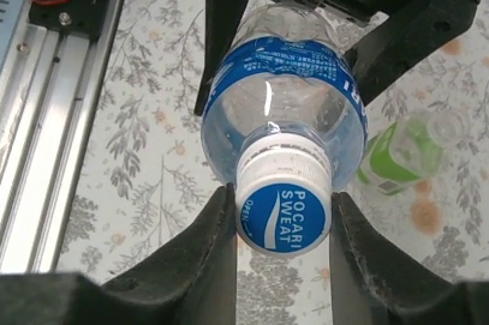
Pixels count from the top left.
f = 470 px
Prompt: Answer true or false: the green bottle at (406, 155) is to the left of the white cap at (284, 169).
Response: False.

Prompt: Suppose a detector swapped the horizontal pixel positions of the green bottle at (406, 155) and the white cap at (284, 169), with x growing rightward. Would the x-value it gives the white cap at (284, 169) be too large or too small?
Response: Too large.

